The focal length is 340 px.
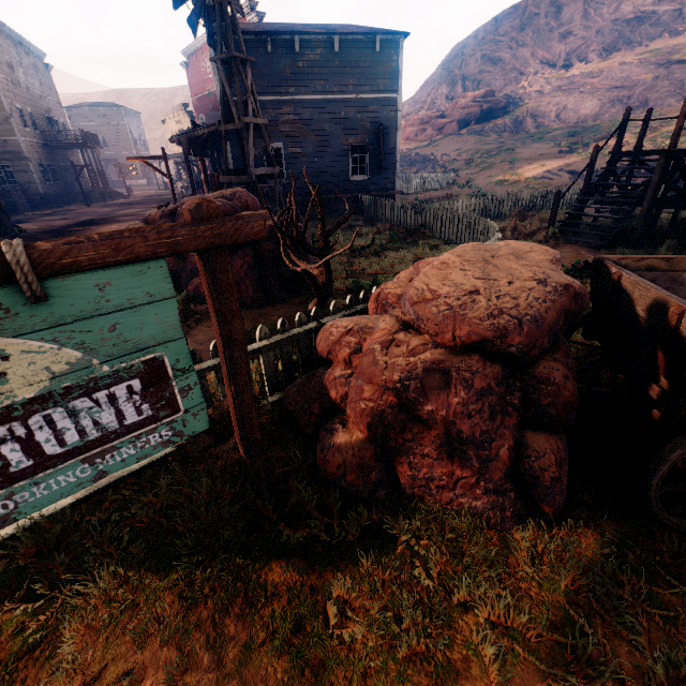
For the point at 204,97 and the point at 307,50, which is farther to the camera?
the point at 204,97

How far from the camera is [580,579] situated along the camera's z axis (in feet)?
7.55

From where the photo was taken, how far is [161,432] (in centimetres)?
207

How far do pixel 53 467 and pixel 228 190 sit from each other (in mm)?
7364

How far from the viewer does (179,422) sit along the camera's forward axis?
2.13 metres

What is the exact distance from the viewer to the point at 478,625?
2094 mm

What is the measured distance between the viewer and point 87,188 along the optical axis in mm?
37906

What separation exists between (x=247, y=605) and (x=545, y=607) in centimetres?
191

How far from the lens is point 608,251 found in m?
9.24

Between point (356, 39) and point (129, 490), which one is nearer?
point (129, 490)

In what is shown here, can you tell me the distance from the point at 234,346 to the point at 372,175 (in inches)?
671

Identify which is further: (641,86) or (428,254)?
(641,86)

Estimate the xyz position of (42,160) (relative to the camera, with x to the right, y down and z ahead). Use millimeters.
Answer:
(-25133, -15277, 28672)

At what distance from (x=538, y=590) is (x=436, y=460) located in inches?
39.3

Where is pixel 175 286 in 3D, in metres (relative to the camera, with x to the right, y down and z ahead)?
(-3.70, -1.24, 7.56)

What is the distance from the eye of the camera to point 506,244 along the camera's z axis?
3.41m

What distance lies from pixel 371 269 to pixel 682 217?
13375 millimetres

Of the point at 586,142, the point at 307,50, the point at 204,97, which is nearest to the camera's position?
the point at 307,50

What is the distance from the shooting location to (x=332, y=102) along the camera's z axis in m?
15.3

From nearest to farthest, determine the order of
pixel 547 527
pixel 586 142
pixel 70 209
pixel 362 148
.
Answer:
pixel 547 527, pixel 362 148, pixel 70 209, pixel 586 142

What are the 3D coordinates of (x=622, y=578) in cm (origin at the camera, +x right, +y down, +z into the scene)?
(182, 153, 224)

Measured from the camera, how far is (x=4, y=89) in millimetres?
25078

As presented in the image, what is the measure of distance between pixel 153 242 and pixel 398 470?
7.71ft
